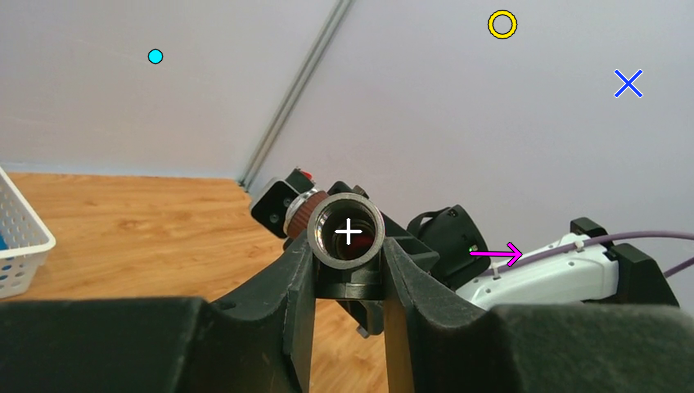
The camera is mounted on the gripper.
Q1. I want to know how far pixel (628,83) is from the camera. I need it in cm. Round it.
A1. about 64 cm

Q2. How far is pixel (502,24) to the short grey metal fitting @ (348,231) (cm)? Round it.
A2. about 78 cm

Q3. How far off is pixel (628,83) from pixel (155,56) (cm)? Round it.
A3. about 87 cm

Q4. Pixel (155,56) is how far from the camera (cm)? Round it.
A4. about 64 cm

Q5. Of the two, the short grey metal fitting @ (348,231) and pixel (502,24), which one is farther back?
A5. pixel (502,24)

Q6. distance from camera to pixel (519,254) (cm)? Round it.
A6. about 74 cm

